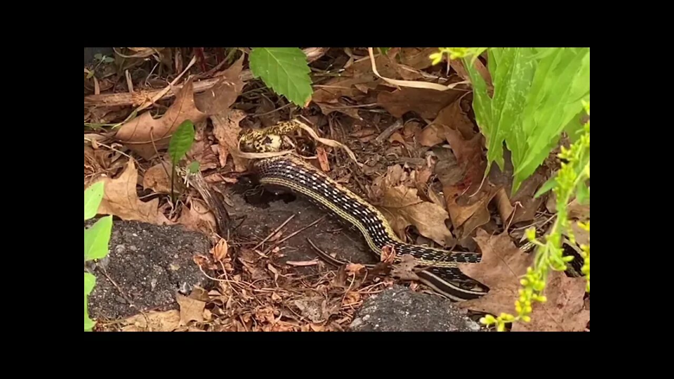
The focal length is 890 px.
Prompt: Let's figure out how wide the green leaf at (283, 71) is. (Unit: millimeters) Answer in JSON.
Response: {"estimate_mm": 46}

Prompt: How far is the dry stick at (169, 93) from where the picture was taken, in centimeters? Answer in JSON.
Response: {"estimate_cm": 94.0}

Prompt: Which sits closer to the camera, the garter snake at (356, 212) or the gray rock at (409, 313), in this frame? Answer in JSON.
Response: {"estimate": "gray rock"}

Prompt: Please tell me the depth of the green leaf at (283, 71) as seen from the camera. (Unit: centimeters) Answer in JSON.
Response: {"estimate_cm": 86.0}

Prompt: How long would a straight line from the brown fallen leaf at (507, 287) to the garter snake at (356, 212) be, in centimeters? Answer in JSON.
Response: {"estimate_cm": 18.8}

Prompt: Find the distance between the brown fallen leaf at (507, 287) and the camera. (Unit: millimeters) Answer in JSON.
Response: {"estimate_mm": 817}

